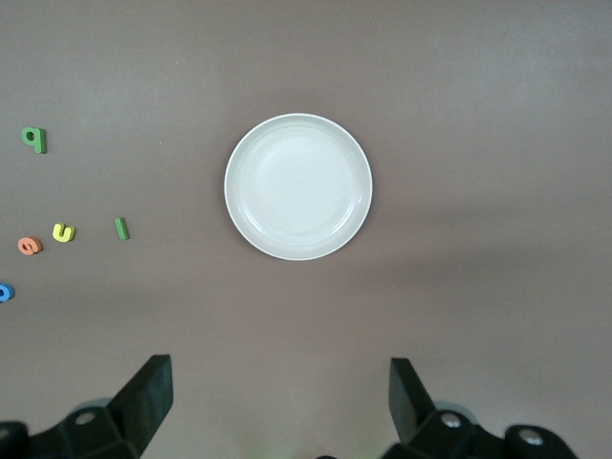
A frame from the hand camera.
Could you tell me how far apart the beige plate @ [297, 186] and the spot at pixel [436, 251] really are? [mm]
227
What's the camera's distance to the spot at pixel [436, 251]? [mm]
550
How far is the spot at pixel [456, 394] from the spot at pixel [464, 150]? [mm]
395
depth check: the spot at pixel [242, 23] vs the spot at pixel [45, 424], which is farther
spot at pixel [45, 424]
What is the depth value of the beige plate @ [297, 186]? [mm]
517
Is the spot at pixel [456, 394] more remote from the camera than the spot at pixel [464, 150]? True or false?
true
